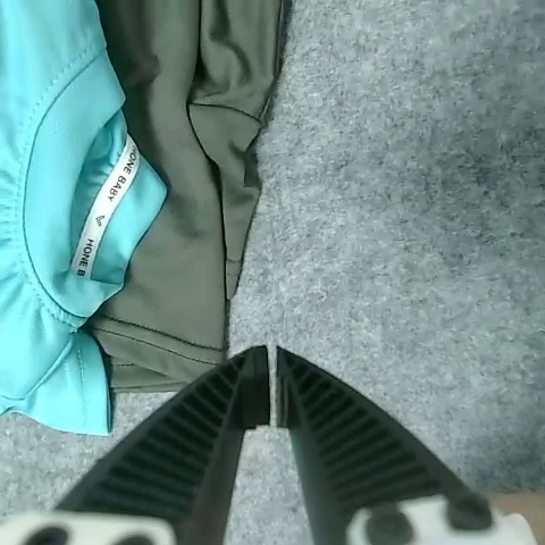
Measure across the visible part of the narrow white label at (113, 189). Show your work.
True size ≈ 6.3 cm
Edges: (77, 273), (134, 144)
Size in the image = √((134 − 77)² + (273 − 144)²) = 141 px
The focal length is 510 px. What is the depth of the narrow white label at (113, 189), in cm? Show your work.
Depth = focal length × true size ÷ size in the image = 510 × 6.3 ÷ 141 = 22.8 cm
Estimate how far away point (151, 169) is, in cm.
23.3
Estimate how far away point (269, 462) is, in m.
0.243
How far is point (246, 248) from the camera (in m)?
0.239
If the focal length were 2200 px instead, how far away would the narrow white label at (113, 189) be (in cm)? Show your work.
Depth = focal length × true size ÷ size in the image = 2200 × 6.3 ÷ 141 = 98.3 cm
